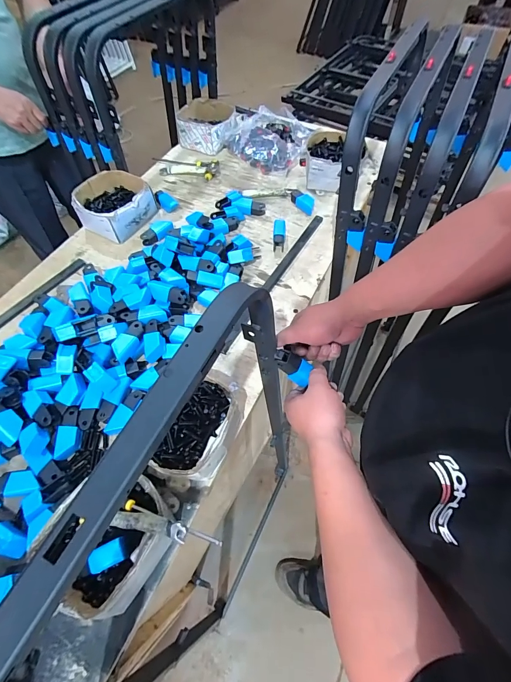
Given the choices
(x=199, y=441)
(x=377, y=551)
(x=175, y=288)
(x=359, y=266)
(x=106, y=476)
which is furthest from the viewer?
(x=359, y=266)

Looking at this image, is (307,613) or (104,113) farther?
(307,613)

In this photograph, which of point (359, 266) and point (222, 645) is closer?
point (359, 266)

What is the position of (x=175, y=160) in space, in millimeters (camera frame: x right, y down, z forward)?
(-247, -557, 1009)

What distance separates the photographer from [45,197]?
1196 millimetres

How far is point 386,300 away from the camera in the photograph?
418 mm

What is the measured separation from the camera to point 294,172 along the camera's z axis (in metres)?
0.933

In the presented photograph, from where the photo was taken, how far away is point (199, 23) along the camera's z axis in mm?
1004

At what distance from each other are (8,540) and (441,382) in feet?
1.992

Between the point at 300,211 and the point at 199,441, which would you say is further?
the point at 300,211

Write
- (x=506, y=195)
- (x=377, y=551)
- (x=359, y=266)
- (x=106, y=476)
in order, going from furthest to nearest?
1. (x=359, y=266)
2. (x=506, y=195)
3. (x=377, y=551)
4. (x=106, y=476)

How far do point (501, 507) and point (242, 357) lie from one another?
1.616 feet

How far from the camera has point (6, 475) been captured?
535 millimetres

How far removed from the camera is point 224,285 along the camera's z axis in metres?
0.703

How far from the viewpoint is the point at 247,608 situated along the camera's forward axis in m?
1.038

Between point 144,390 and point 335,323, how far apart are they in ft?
1.196

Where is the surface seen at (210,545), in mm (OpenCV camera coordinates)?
(-151, 682, 1091)

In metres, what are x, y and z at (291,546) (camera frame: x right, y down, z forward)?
(0.124, 0.707, 1.126)

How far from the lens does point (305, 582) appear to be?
1020 mm

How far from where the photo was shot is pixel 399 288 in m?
0.407

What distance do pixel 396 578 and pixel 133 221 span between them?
0.838m

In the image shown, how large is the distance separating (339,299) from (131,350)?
396 mm

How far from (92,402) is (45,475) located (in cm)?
13.0
